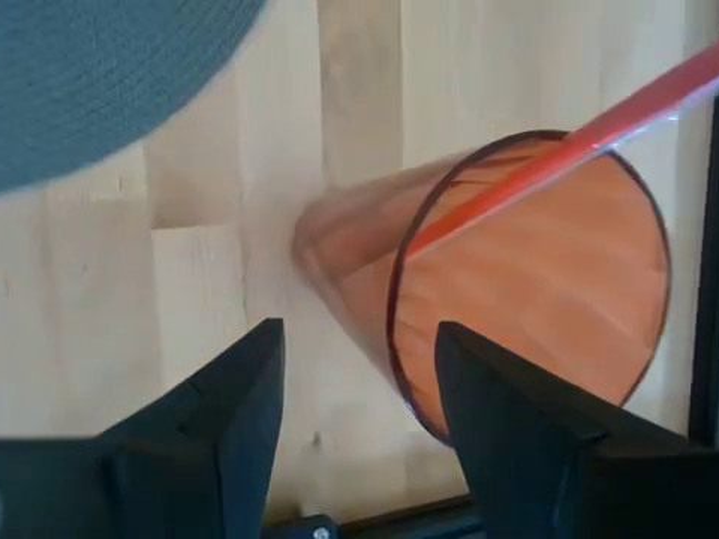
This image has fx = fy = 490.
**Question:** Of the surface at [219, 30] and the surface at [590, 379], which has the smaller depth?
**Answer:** The surface at [590, 379]

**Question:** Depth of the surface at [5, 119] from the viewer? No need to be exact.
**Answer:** About 216 mm

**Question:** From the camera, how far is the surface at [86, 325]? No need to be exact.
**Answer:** About 241 mm

